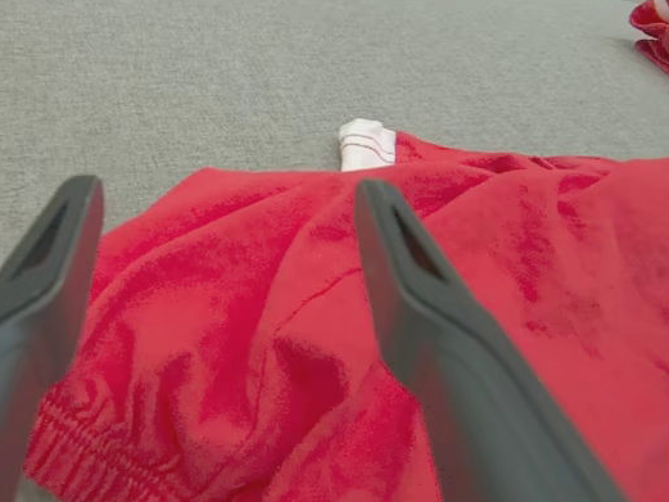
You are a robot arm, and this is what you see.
Identify the one closer to the camera: the spot at pixel <619, 322> or the spot at pixel <451, 143>.
a. the spot at pixel <619, 322>
b. the spot at pixel <451, 143>
-> a.
is the spot at pixel <281, 313> behind the spot at pixel <563, 384> depth-wise
a. Yes
b. No
-> b.
I need to know which is nearer the camera, the spot at pixel <362, 461> or the spot at pixel <480, 125>.
a. the spot at pixel <362, 461>
b. the spot at pixel <480, 125>
-> a.
Judging from the image, how far is the spot at pixel <563, 384> from the spot at pixel <417, 186>?
a. 73 millimeters
b. 14 millimeters
c. 25 millimeters
d. 43 millimeters
-> a.
From the spot at pixel <451, 143>, how far is the spot at pixel <281, 313>?
a. 182 millimeters
b. 94 millimeters
-> a.
